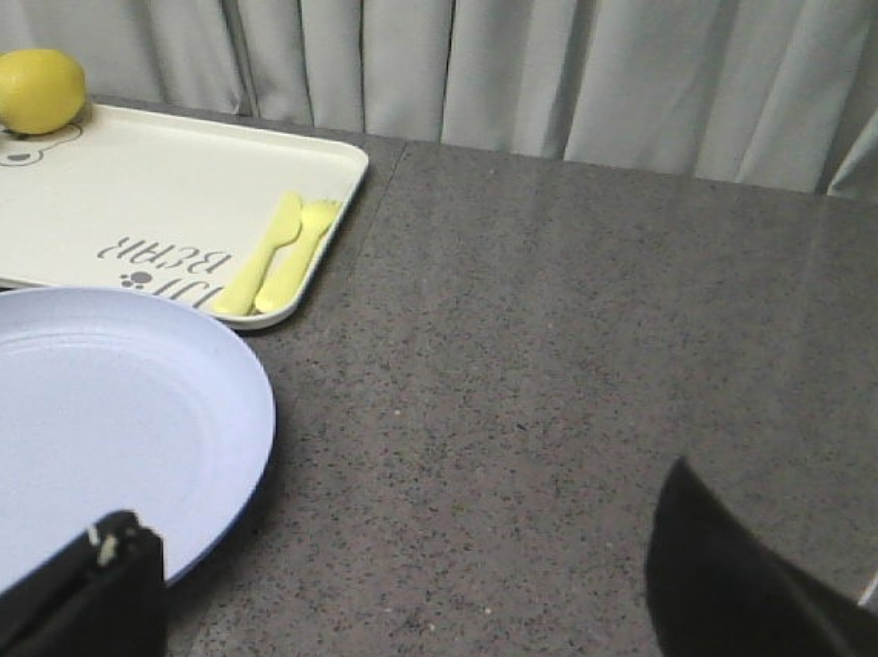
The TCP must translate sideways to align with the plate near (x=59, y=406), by 17.3cm to the left.
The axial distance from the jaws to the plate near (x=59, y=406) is 25.9cm.
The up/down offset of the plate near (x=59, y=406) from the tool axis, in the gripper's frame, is 9.4cm down.
